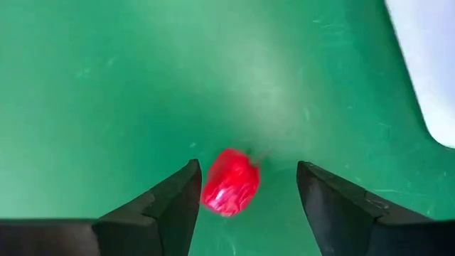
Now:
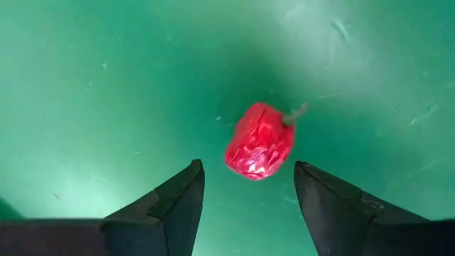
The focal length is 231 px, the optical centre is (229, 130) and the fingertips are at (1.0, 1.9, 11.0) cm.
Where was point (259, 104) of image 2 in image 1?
[228, 150]
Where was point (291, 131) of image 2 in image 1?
[257, 170]
